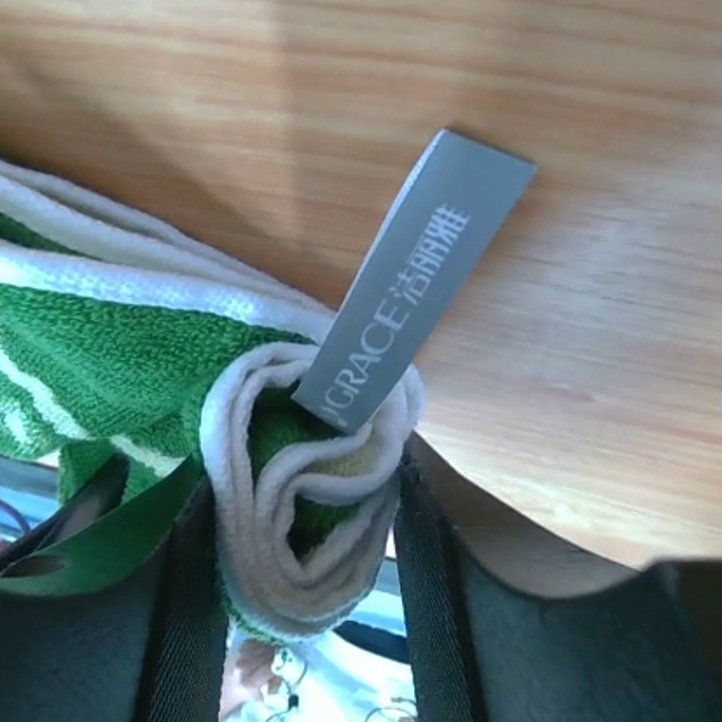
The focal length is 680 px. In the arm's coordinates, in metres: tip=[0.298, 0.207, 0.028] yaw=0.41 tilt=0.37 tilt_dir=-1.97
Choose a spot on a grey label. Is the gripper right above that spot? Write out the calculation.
Grey label: at (464, 184)
Where the gripper would land: (334, 375)
Error right in the picture ~ 0.016 m
Error up in the picture ~ 0.077 m
Picture right, in the arm's axes = (cos(yaw), sin(yaw)) = (cos(0.41), sin(0.41)) = (0.917, 0.399)
Picture up, in the arm's axes = (-sin(yaw), cos(yaw)) = (-0.399, 0.917)
Move = error right * picture right + error up * picture up = 0.016 * (0.917, 0.399) + 0.077 * (-0.399, 0.917) = (-0.016, 0.077) m
Target = tip + move = (0.298, 0.207) + (-0.016, 0.077) = (0.282, 0.284) m
Length of the move = sqrt((-0.016)**2 + 0.077**2) = 0.079 m
Lined up (within 0.02 m)? 0.079 >= 0.02, so no
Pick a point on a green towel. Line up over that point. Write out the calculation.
Green towel: at (18, 305)
Where the gripper would land: (334, 375)
Error right in the picture ~ -0.047 m
Error up in the picture ~ 0.048 m
Picture right, in the arm's axes = (cos(yaw), sin(yaw)) = (cos(0.41), sin(0.41)) = (0.917, 0.399)
Picture up, in the arm's axes = (-sin(yaw), cos(yaw)) = (-0.399, 0.917)
Move = error right * picture right + error up * picture up = -0.047 * (0.917, 0.399) + 0.048 * (-0.399, 0.917) = (-0.062, 0.025) m
Target = tip + move = (0.298, 0.207) + (-0.062, 0.025) = (0.236, 0.232) m
Length of the move = sqrt((-0.062)**2 + 0.025**2) = 0.067 m
Lined up before moving (within 0.02 m)? 0.067 >= 0.02, so no
